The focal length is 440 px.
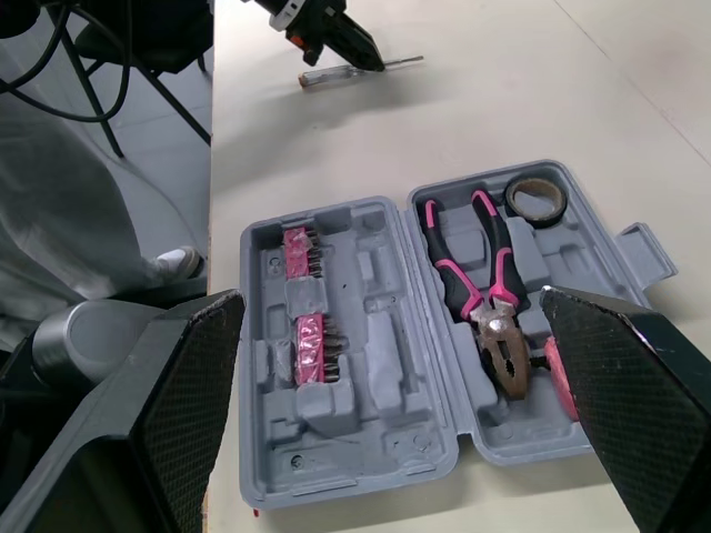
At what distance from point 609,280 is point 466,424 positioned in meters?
0.129

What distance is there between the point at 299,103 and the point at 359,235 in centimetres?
20.0

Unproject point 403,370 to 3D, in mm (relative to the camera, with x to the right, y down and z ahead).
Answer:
(28, 59, 256)

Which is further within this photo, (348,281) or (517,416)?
(348,281)

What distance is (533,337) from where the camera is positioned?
255 millimetres

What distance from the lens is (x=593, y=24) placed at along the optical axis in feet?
1.440

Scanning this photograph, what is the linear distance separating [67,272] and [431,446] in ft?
2.816

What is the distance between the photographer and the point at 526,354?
0.246 metres

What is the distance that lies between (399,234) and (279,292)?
95 millimetres

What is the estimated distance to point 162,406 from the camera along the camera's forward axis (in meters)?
0.062

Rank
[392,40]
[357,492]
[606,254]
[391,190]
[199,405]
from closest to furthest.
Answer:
1. [199,405]
2. [357,492]
3. [606,254]
4. [391,190]
5. [392,40]

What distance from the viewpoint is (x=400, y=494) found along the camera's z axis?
0.752 ft

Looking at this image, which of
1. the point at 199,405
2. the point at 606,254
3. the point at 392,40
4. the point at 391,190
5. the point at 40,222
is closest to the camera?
the point at 199,405

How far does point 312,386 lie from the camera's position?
25.6 cm

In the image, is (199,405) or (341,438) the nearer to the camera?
(199,405)

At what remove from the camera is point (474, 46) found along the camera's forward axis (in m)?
0.451

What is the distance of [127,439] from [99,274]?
97.5cm

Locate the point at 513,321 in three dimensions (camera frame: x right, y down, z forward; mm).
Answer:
(96, 32, 263)

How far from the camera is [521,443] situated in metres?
0.221

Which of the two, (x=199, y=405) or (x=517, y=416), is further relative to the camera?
(x=517, y=416)

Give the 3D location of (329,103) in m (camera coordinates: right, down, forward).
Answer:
(-0.027, -0.168, 0.439)

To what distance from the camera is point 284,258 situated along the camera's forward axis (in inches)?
12.68

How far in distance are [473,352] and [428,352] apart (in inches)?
1.05
